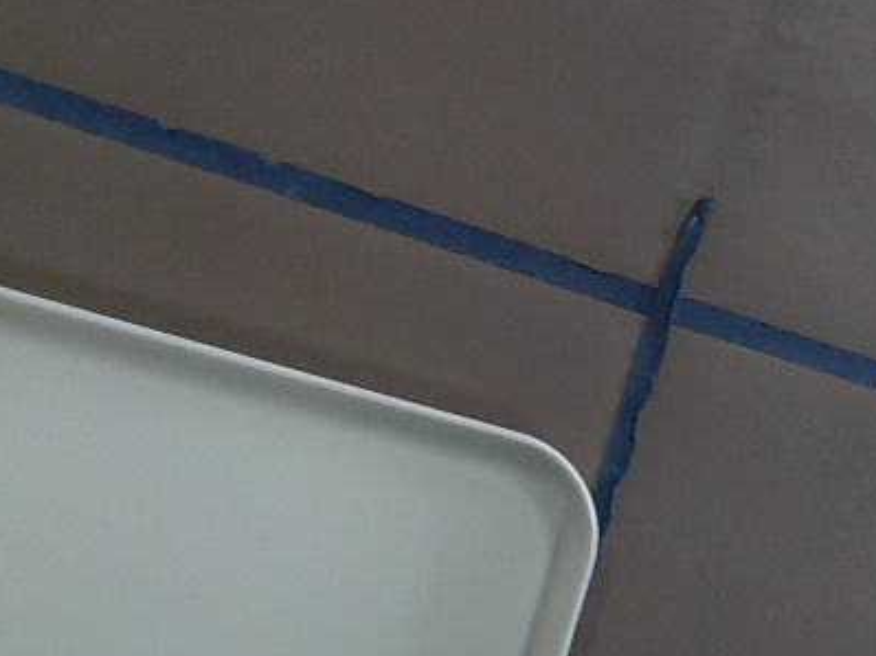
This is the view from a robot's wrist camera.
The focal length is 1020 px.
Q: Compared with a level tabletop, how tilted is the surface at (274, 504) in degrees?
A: 0 deg.
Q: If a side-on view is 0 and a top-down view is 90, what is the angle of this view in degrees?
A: 83 deg.
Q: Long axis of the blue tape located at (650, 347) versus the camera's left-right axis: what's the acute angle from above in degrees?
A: 72 deg.
